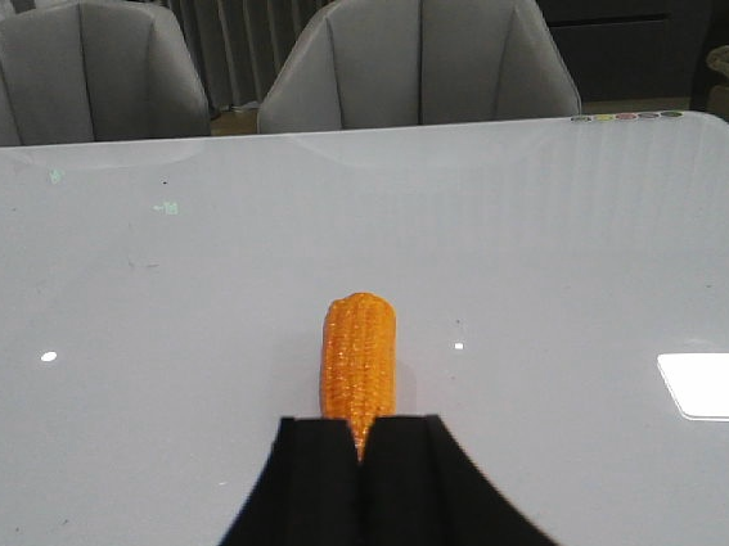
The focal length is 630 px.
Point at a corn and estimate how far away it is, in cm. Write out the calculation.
Location: (359, 326)
Endpoints: (322, 374), (394, 375)
Span in the image = √((394 − 322)² + (375 − 374)²) = 72 px
Actual span ≈ 4.0 cm
Depth = focal length × actual span / span in the image = 630 × 4.0 / 72 = 35.0 cm
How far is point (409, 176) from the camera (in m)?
0.723
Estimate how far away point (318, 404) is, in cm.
38.4
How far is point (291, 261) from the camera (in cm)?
55.8
